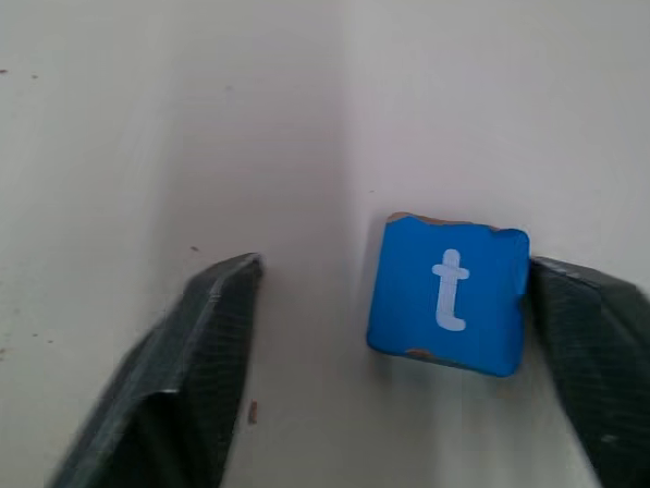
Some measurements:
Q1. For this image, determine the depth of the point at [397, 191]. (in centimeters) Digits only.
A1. 11.4

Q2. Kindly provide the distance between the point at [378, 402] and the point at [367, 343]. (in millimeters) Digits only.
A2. 14

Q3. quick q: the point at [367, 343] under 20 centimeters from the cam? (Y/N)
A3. Y

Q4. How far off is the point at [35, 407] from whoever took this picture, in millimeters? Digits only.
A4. 95

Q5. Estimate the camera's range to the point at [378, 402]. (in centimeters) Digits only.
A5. 9.6

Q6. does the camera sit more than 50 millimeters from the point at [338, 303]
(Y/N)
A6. Y

